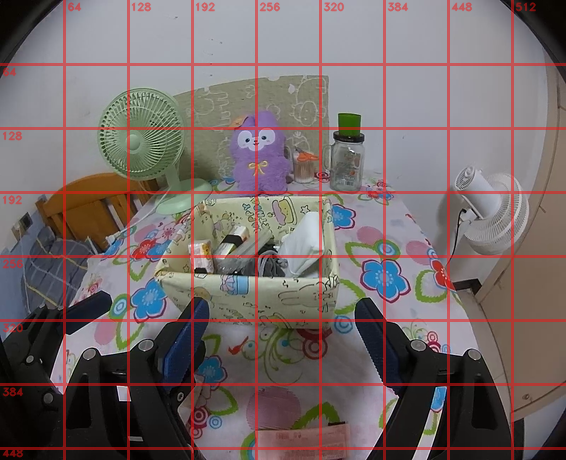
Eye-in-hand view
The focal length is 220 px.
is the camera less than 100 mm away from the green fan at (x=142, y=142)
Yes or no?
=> No
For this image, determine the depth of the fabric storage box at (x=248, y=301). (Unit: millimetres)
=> 208 mm
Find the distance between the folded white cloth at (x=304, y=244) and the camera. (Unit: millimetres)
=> 251 mm
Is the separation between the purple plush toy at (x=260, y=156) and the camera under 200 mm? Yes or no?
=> No
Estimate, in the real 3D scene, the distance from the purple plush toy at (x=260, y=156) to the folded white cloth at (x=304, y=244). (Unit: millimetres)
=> 298 mm
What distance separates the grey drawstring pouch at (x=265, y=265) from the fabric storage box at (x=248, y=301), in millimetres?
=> 57 mm
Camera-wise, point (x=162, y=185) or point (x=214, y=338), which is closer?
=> Point (x=214, y=338)
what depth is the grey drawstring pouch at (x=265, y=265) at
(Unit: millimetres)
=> 254 mm
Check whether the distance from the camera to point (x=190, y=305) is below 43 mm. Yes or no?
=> No
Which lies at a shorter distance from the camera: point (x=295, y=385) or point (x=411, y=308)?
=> Point (x=295, y=385)
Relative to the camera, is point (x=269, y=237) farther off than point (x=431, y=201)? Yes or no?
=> No
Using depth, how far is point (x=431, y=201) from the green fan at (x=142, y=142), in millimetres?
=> 861 mm
